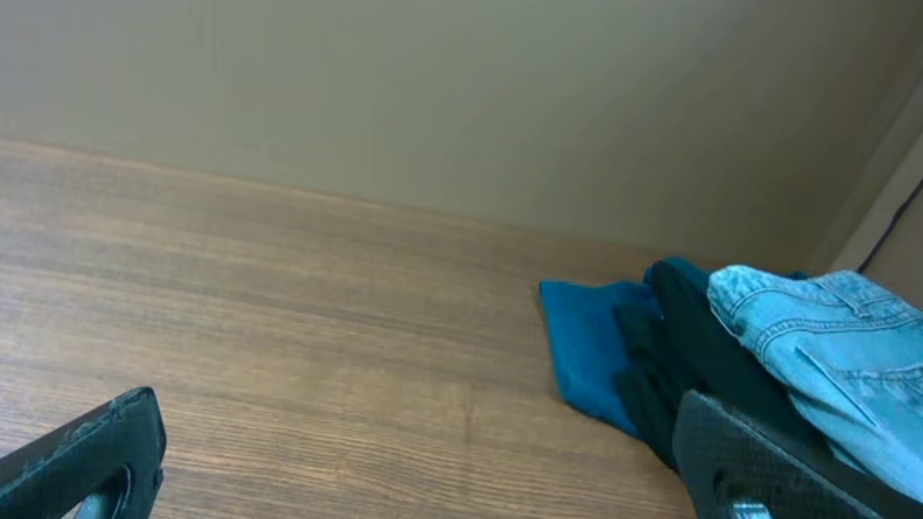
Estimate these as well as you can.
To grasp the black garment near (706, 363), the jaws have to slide right.
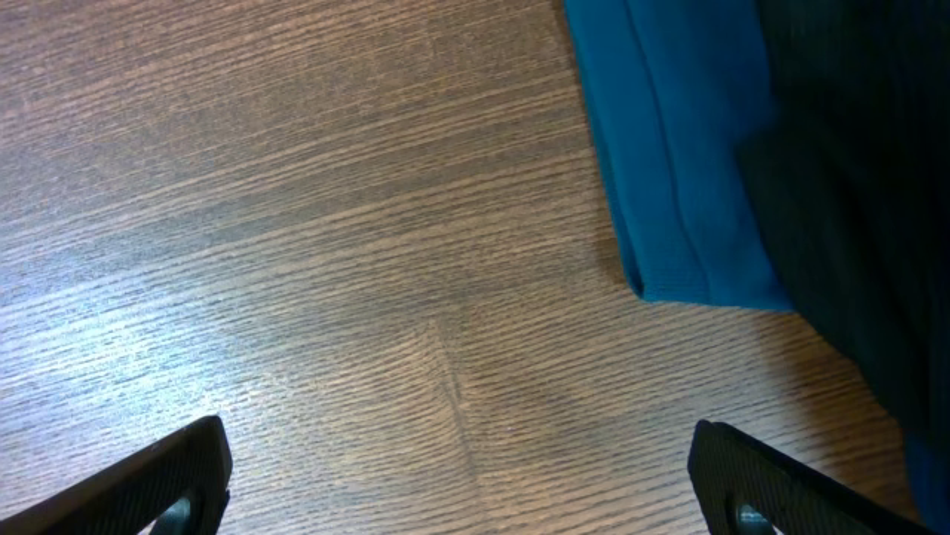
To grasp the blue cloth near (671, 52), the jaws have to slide right.
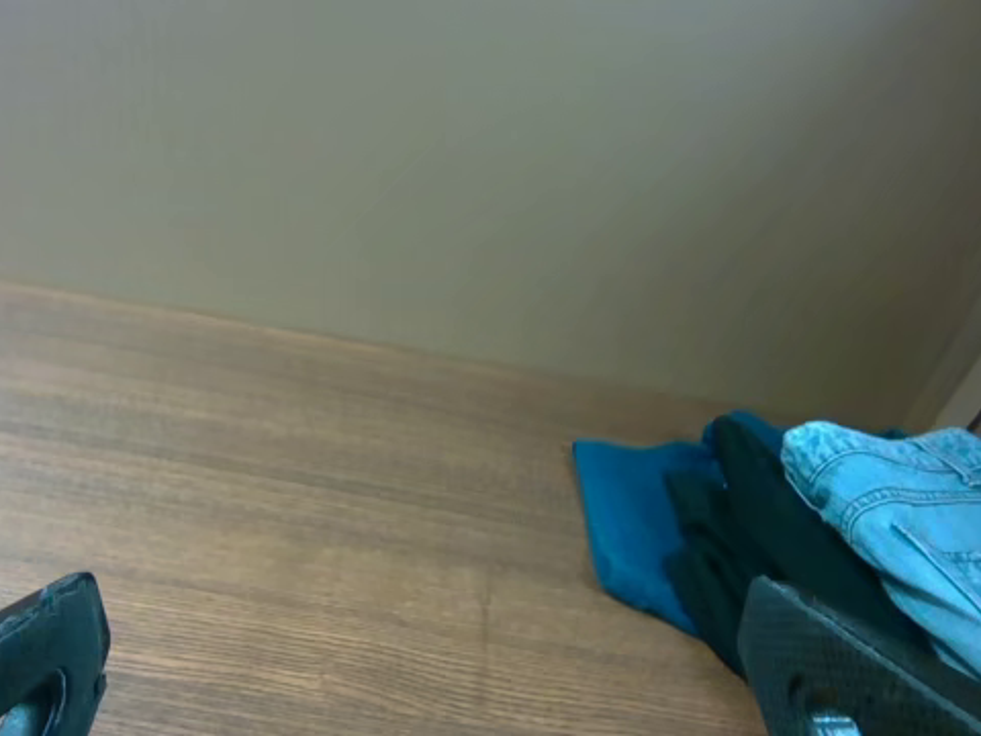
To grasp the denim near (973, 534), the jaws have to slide right.
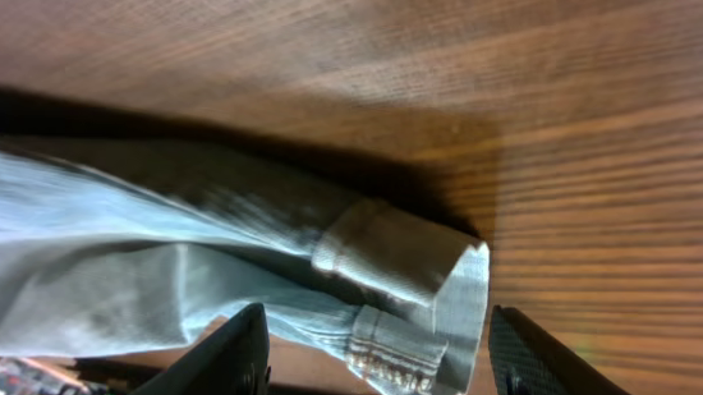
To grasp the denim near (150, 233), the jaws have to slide left.
